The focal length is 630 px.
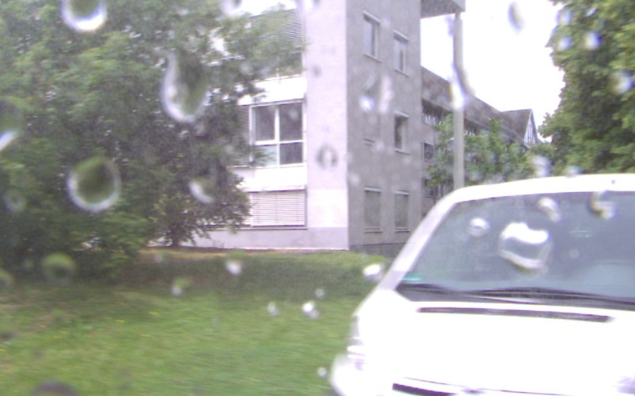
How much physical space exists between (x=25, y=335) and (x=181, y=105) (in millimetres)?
4323

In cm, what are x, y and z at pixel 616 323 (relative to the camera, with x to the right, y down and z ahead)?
(140, 57, 297)

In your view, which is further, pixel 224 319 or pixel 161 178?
pixel 161 178

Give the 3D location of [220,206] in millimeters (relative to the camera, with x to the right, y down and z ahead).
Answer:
(-3029, 254, 19585)

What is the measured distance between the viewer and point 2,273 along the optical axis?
10.8 meters

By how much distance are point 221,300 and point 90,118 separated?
3.63m

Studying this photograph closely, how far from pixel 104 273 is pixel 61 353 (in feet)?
12.2

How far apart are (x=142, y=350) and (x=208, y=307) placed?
1.84 metres

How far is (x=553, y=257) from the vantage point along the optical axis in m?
4.74

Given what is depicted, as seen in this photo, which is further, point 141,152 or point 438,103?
point 438,103

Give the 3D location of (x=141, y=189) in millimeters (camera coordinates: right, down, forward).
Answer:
(-2782, -132, 9866)

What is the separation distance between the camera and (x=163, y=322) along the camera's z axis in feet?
25.6

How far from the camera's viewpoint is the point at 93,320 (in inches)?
310

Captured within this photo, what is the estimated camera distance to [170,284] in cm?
1014

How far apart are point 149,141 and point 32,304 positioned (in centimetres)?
331

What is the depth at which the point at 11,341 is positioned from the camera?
7051 mm

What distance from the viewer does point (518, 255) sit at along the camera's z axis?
495 centimetres

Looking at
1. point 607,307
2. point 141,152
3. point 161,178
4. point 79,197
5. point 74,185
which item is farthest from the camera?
point 79,197

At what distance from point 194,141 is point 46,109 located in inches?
92.9

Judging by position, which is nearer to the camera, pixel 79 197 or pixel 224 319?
pixel 224 319

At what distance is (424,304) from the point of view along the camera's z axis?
352 cm

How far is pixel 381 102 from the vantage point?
23998 millimetres

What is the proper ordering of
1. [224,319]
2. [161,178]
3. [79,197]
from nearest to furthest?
[224,319], [161,178], [79,197]
